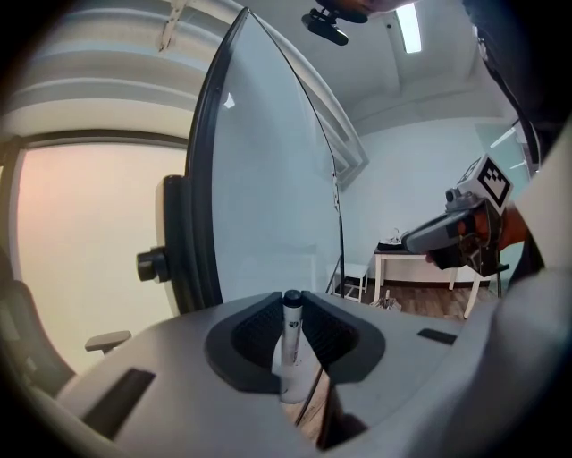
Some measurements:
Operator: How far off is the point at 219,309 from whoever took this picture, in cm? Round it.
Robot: 7
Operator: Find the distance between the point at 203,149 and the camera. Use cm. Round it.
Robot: 9
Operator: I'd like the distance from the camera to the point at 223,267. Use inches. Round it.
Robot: 4
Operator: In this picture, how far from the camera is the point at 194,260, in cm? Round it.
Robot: 8
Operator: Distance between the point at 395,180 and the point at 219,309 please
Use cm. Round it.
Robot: 235
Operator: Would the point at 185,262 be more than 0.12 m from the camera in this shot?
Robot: No.
